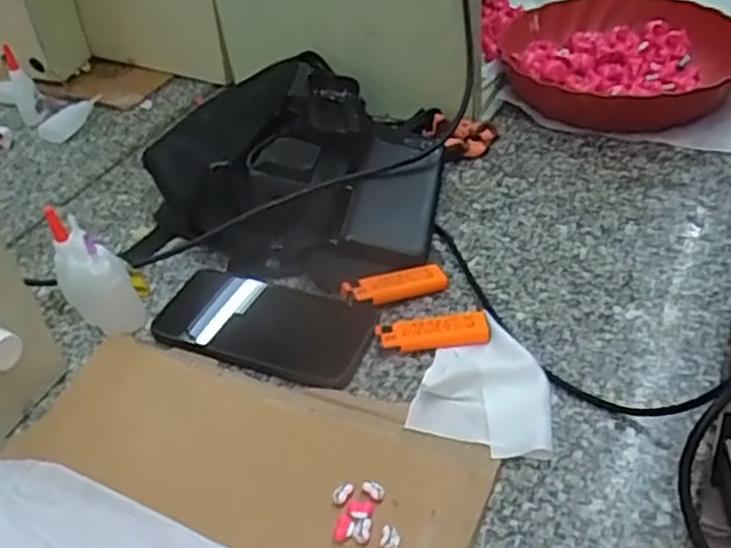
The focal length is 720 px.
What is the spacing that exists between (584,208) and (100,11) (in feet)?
2.158

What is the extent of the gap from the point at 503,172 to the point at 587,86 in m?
0.140

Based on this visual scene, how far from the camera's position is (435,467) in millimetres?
444

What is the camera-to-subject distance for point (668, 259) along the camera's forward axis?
1.881 feet

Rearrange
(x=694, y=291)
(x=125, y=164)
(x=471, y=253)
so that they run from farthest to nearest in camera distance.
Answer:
1. (x=125, y=164)
2. (x=471, y=253)
3. (x=694, y=291)

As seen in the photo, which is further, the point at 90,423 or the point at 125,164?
the point at 125,164

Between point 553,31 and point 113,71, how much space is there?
1.855 ft

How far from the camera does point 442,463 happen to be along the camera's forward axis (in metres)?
0.447

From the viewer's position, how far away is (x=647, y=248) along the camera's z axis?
0.585 metres

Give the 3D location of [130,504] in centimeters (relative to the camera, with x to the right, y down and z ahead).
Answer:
(-13.8, 13.6, 42.4)

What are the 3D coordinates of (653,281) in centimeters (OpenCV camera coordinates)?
(22.0, 0.6, 55.4)

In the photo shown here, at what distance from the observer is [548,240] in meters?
0.604

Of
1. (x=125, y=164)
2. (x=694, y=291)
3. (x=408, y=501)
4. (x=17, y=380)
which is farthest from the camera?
(x=125, y=164)

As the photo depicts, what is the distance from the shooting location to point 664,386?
479 mm

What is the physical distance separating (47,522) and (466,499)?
9.64 inches

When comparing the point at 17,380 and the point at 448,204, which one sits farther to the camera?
the point at 448,204

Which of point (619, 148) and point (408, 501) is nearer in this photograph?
point (408, 501)

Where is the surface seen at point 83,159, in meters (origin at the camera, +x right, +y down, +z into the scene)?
(-0.305, -0.123, 0.780)

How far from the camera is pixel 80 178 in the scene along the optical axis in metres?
0.753

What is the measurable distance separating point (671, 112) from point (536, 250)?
0.719 ft

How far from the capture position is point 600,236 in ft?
1.970

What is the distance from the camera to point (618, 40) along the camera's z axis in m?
0.769

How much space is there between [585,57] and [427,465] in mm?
511
